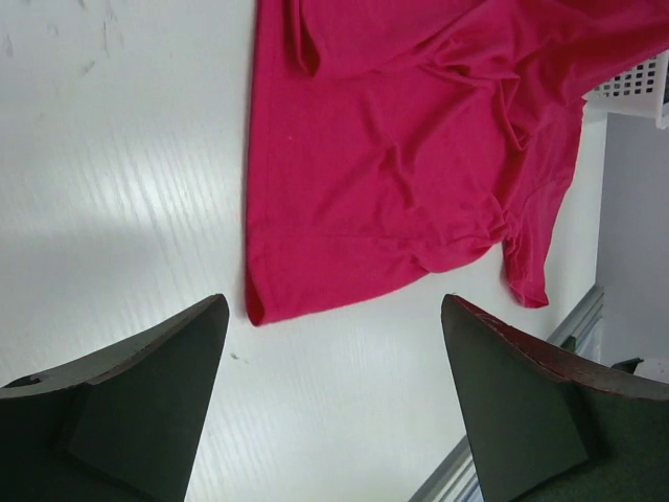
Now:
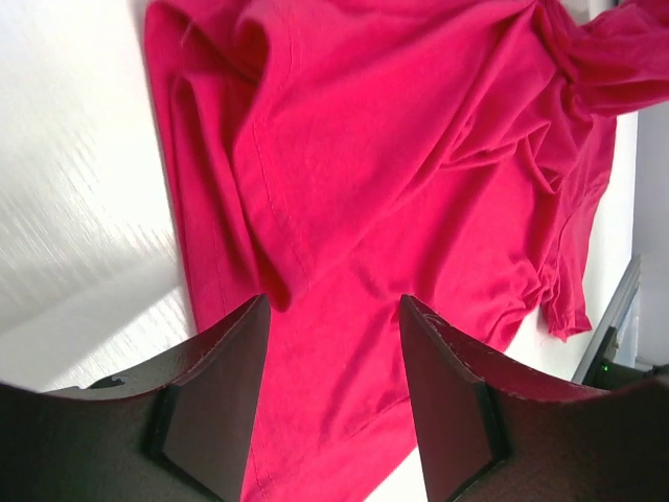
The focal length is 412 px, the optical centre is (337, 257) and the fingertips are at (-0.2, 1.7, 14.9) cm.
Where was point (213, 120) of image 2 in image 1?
out of view
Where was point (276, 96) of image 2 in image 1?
out of view
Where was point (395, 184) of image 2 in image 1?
[399, 42]
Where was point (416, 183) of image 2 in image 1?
[414, 53]
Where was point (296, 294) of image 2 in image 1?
[323, 64]
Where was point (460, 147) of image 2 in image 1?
[448, 55]
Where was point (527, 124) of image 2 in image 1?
[501, 70]
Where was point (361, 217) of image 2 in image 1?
[372, 56]
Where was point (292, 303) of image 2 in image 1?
[319, 70]
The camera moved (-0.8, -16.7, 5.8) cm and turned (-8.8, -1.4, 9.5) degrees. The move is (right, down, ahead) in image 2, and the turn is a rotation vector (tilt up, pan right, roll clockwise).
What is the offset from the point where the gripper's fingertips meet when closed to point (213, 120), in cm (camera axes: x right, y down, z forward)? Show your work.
Match in image 1: out of view, so can't triangulate
Depth by eye ≈ 14.7 cm
Right of the camera = (x − centre x) × depth / focal length = (213 − 337) × 14.7 / 412 = -4.4 cm
Down from the camera = (y − centre y) × depth / focal length = (120 − 257) × 14.7 / 412 = -4.9 cm
From the fingertips = (right, down, depth) − fingertips = (-4.4, -4.9, 14.7) − (-0.2, 1.7, 14.9) = (-4.2, -6.6, -0.2) cm
Would the fingertips close on that exact spot? no
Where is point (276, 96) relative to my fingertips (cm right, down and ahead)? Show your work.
Match in image 1: out of view, so can't triangulate
Depth by eye ≈ 15.5 cm
Right of the camera = (x − centre x) × depth / focal length = (276 − 337) × 15.5 / 412 = -2.3 cm
Down from the camera = (y − centre y) × depth / focal length = (96 − 257) × 15.5 / 412 = -6.1 cm
From the fingertips = (right, down, depth) − fingertips = (-2.3, -6.1, 15.5) − (-0.2, 1.7, 14.9) = (-2.1, -7.8, 0.6) cm
Would the fingertips close on that exact spot? no
